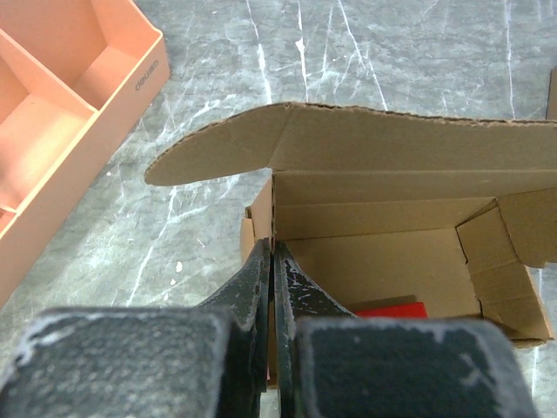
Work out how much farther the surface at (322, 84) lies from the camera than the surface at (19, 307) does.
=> 10 centimeters
